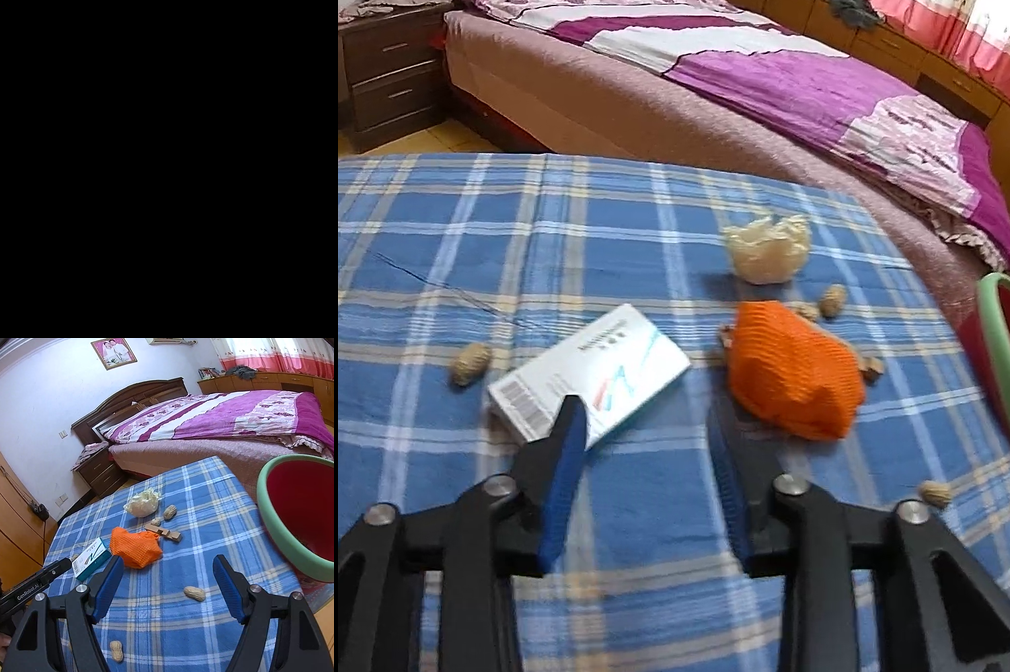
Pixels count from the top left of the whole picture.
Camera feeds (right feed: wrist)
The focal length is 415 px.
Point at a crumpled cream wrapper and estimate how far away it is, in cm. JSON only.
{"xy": [767, 249], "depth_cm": 25.4}
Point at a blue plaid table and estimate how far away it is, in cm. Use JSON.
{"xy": [388, 286], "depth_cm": 21.7}
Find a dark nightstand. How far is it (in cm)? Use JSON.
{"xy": [388, 65], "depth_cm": 110.0}
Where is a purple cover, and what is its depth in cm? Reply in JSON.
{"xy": [757, 79], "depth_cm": 81.4}
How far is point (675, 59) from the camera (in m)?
0.881
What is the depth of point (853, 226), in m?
0.386
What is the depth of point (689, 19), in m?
1.363
